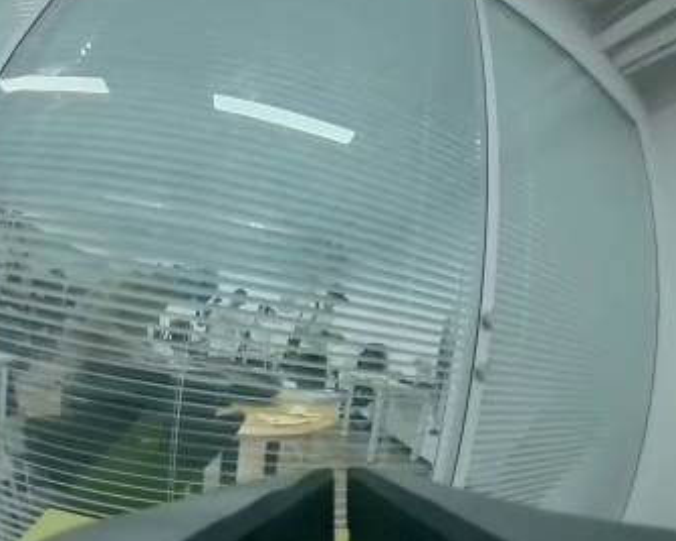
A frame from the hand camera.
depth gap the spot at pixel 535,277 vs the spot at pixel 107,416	11.2 inches
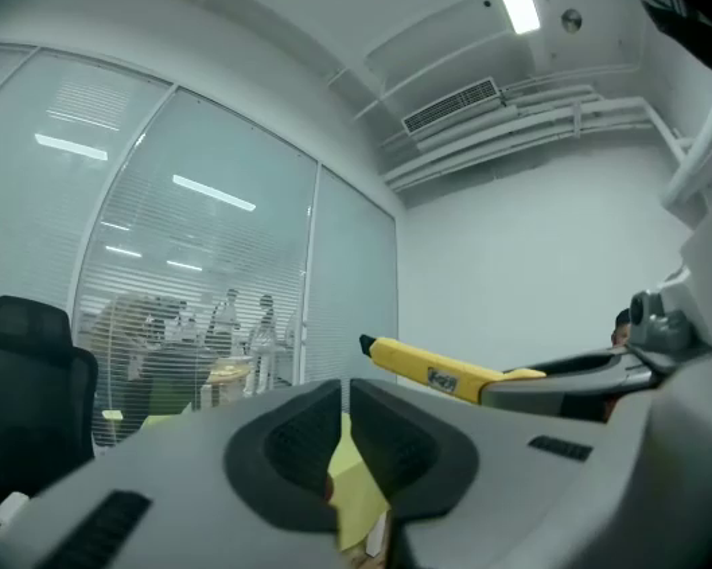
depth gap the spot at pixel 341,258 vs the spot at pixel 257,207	17.1 inches
